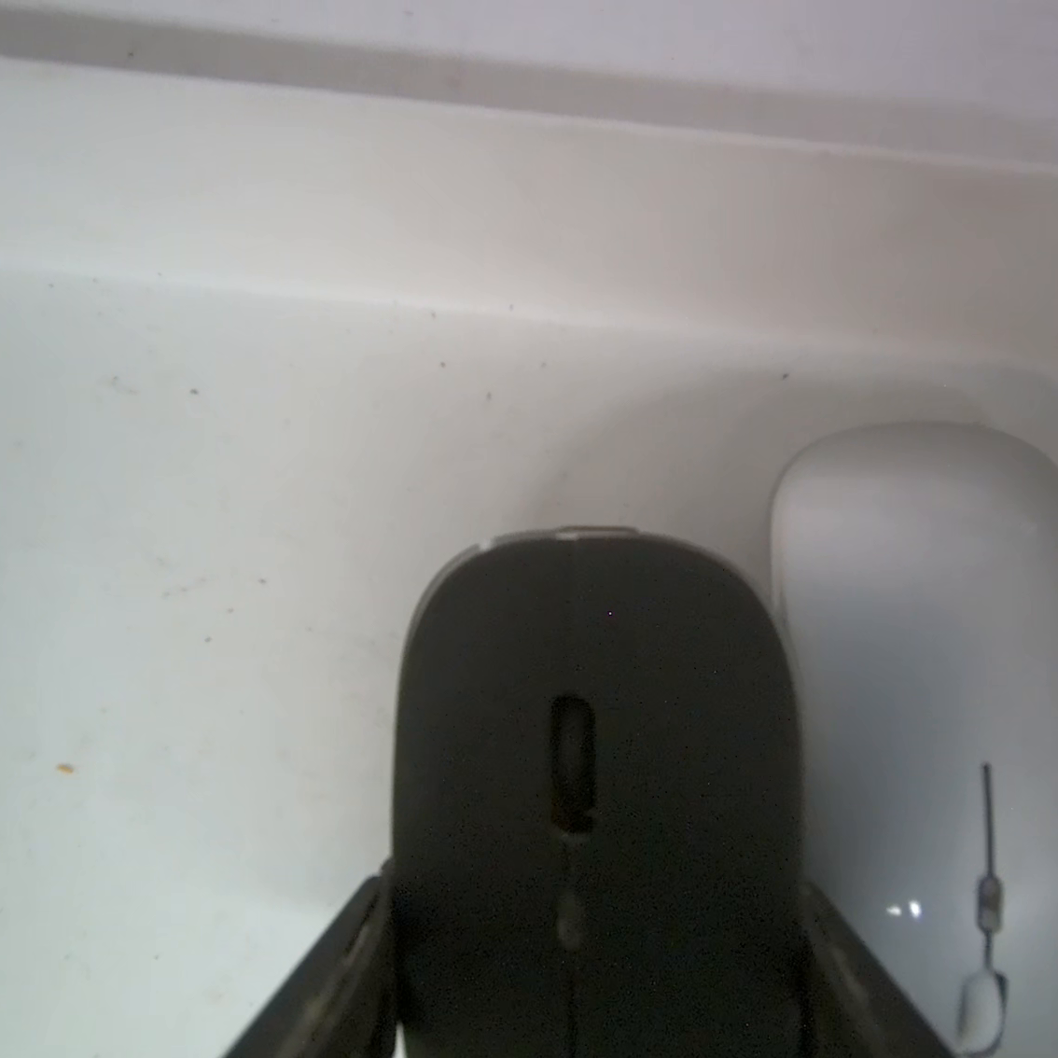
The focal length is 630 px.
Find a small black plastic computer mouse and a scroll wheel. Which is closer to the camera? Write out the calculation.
Small black plastic computer mouse: at (595, 740), depth: about 8.0 cm
Scroll wheel: at (981, 996), depth: about 10.2 cm
Compare the depths: 8.0 < 10.2
Closer to the camera: small black plastic computer mouse
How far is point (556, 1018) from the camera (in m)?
0.075
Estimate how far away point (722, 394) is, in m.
0.120
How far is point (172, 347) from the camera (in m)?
0.116
